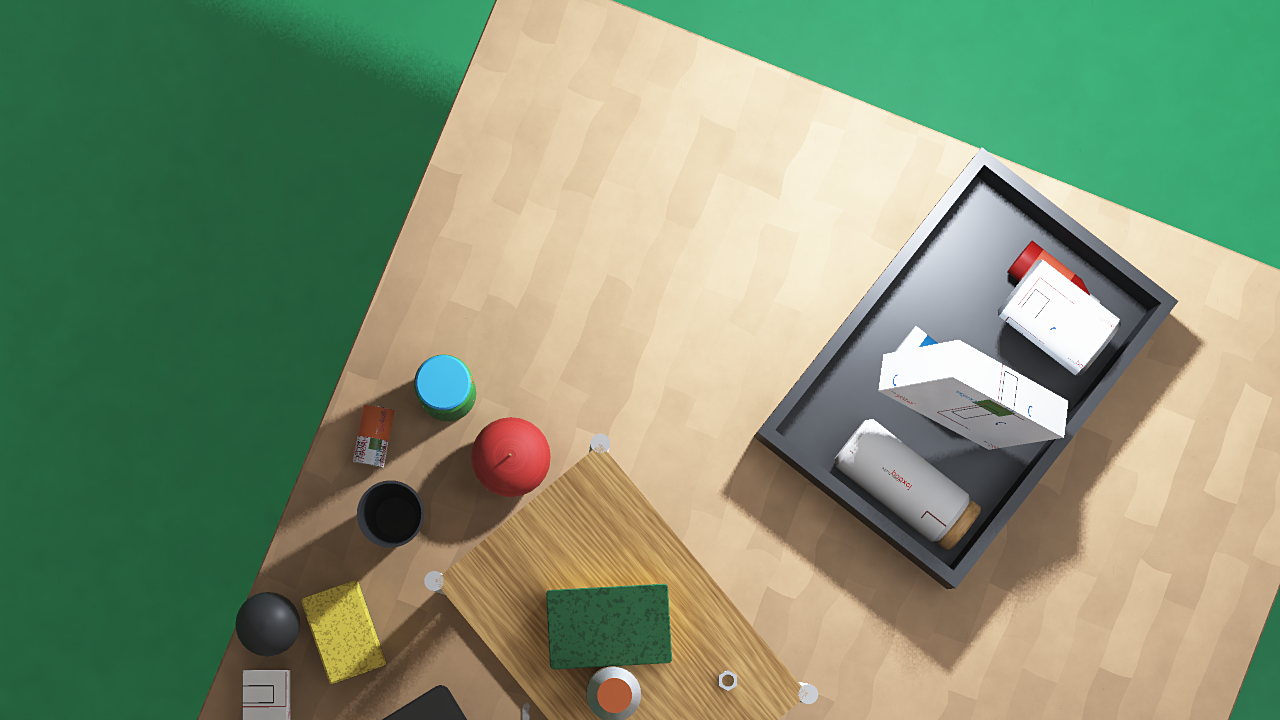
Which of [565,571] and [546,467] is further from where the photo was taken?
[546,467]

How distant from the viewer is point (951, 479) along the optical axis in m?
3.271

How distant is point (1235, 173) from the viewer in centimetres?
419.7

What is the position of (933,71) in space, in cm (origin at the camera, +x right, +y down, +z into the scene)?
(39.8, -39.1, 419.8)

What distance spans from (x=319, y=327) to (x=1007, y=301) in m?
1.249

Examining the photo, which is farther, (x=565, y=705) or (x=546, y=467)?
(x=546, y=467)

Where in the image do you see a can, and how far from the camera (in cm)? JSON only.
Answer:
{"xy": [1059, 318], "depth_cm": 318.1}

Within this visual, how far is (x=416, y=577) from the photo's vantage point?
3250mm

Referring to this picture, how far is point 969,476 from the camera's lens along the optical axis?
327.2cm

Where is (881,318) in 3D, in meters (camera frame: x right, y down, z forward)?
(0.256, -0.044, 3.284)

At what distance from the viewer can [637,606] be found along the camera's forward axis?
2749 millimetres

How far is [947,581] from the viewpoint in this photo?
318.9 cm

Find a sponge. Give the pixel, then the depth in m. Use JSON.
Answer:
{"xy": [609, 626], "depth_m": 2.747}

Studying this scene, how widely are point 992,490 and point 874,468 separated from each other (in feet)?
0.480

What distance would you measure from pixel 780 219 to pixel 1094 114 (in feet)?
3.397

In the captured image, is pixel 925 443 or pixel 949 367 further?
pixel 925 443

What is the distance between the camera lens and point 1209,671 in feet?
10.707

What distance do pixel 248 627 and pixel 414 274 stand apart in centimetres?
41.2

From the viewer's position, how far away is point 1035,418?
10.257 ft
